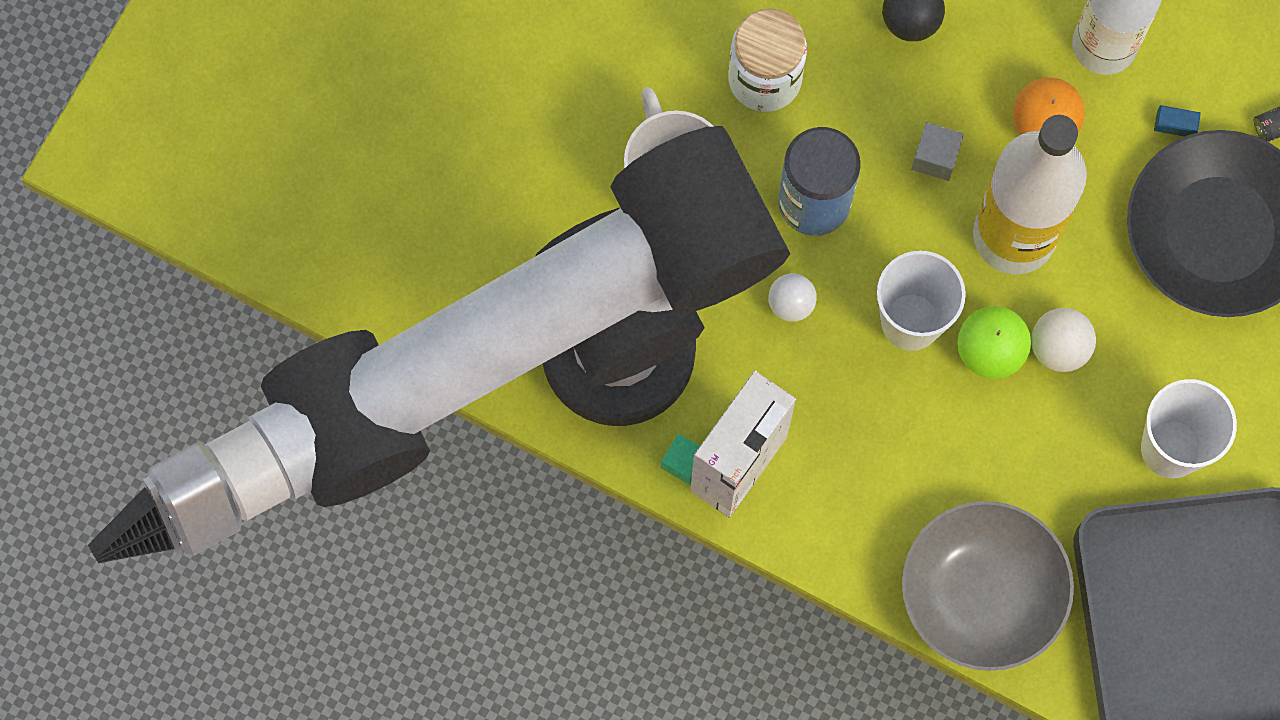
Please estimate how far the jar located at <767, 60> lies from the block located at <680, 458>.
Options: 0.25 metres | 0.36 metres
0.36 metres

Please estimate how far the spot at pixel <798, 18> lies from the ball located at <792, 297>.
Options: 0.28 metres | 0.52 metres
0.28 metres

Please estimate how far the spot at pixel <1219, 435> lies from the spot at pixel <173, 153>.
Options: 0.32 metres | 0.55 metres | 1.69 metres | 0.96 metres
0.96 metres

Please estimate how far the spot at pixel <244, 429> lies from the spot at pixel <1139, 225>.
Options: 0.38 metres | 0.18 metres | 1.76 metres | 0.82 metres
0.82 metres

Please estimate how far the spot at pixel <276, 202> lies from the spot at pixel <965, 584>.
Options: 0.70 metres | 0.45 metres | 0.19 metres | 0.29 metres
0.70 metres

